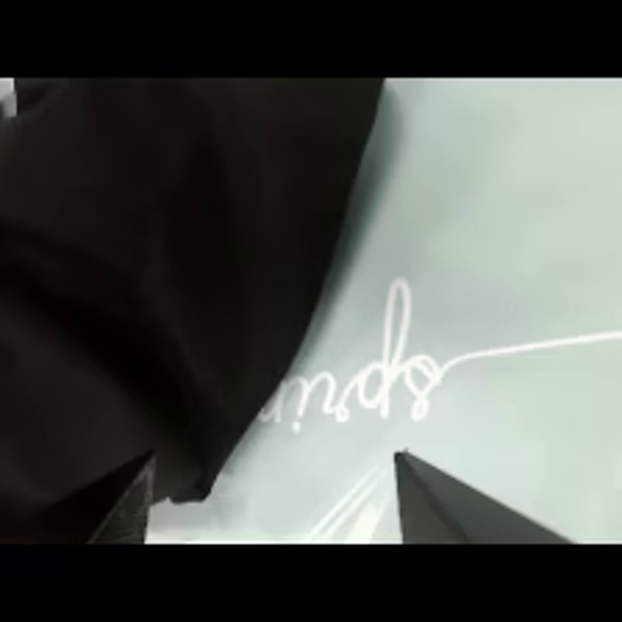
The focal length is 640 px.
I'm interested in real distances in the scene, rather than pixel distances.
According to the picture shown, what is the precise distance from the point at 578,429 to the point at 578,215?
0.203ft

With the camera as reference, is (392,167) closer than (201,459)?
Yes

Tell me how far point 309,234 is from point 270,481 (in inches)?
4.08

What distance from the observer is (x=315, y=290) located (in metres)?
0.22

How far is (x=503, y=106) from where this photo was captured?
0.569 feet

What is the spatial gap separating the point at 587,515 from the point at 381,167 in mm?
123

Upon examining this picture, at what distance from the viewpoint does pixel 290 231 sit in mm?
216

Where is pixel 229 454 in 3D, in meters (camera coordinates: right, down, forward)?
(-0.017, 0.044, 0.260)

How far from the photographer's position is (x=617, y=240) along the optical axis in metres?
0.17

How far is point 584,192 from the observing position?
0.552ft

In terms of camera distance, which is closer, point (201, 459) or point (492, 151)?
point (492, 151)

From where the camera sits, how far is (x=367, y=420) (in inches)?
8.86

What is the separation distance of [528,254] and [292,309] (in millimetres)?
81

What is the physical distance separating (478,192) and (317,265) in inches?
2.25

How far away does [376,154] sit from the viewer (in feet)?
0.64

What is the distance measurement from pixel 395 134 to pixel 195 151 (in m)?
0.07

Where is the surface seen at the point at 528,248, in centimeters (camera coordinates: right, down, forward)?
(7.3, -2.7, 18.0)

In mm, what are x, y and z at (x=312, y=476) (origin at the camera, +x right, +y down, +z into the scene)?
(16, 51, 246)

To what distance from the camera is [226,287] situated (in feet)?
0.77

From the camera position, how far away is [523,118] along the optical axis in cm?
17.2
